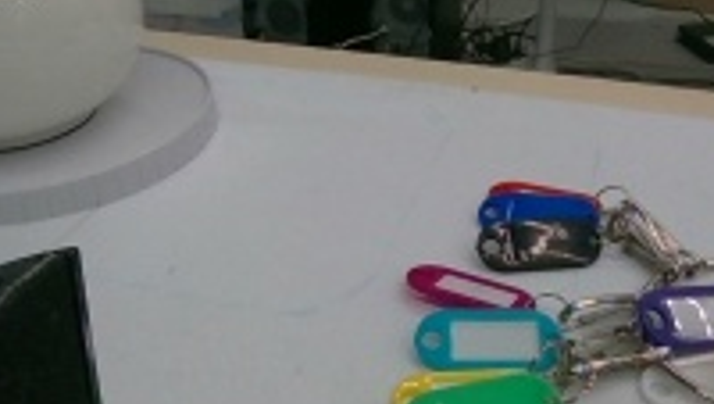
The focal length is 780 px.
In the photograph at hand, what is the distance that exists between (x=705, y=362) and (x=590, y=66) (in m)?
1.940

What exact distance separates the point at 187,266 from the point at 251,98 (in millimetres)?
152

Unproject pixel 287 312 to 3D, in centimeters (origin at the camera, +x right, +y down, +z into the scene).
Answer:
(-2.4, 3.9, 27.2)

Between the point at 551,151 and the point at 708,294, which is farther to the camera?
the point at 551,151

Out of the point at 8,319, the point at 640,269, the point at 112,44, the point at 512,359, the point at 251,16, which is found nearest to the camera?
the point at 8,319

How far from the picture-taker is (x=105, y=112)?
383 mm

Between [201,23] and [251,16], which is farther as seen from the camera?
[201,23]

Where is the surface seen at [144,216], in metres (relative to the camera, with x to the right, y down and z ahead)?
(-0.089, 0.006, 0.328)

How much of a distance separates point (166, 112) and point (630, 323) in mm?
237

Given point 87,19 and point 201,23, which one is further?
point 201,23

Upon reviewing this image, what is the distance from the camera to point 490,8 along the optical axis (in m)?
2.332

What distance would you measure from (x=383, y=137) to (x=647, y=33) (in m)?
2.081

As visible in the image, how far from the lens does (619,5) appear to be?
7.933ft

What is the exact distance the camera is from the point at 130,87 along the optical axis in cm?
40.7

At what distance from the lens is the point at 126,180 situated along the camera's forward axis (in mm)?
340

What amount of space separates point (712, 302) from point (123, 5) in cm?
26.3

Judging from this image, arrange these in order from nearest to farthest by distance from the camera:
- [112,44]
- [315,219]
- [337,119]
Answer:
[315,219] < [112,44] < [337,119]

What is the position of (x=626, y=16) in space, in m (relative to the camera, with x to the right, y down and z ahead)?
(0.813, -0.557, 2.347)

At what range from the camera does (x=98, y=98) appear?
354 millimetres

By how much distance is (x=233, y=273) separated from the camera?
292 mm

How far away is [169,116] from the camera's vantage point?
0.377 m

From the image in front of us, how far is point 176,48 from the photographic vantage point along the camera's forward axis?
21.24 inches

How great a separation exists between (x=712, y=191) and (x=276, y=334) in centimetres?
19.8
